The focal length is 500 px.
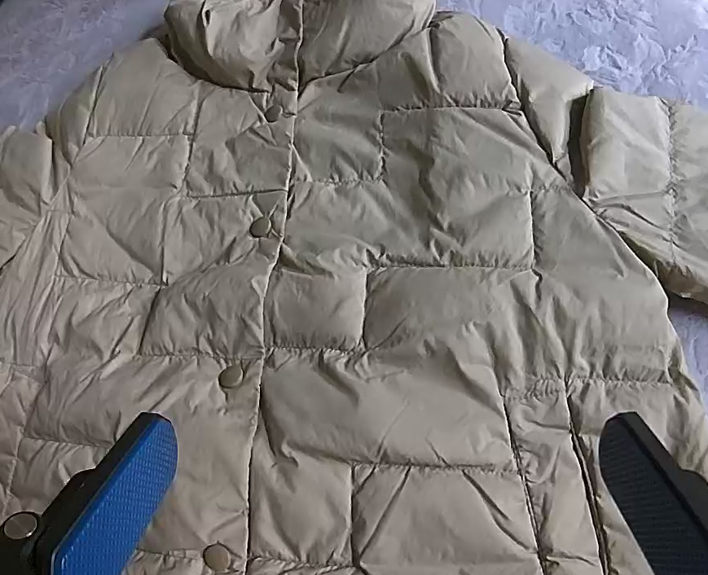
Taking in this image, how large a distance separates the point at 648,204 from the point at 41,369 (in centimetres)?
42.3

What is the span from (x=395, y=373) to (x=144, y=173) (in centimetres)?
24.3

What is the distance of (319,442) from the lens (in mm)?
243

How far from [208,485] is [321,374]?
0.280ft

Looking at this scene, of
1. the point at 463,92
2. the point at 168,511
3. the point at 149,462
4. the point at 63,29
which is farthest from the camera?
the point at 63,29

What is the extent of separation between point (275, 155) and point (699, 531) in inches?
12.87

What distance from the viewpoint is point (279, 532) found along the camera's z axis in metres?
0.228

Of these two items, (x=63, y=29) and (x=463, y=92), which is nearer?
(x=463, y=92)

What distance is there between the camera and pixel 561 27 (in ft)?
1.204

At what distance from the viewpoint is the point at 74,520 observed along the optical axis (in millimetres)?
71

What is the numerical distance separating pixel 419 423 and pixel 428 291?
73 millimetres

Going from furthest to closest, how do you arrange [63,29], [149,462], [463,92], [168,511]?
[63,29] > [463,92] > [168,511] > [149,462]

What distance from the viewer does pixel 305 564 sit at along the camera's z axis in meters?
0.222

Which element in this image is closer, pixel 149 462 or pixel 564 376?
pixel 149 462

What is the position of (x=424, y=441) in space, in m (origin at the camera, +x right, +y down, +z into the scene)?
(0.034, 0.077, 0.239)

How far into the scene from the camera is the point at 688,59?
1.103 feet

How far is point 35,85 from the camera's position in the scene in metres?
0.427

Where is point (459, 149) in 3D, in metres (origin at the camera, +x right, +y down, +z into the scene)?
(0.067, -0.088, 0.306)

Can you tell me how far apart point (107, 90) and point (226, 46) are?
0.114 m

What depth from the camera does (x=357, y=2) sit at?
0.325 meters

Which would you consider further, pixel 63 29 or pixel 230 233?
pixel 63 29

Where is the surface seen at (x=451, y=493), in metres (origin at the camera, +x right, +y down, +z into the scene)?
(0.047, 0.101, 0.227)

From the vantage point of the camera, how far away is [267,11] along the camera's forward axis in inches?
13.64
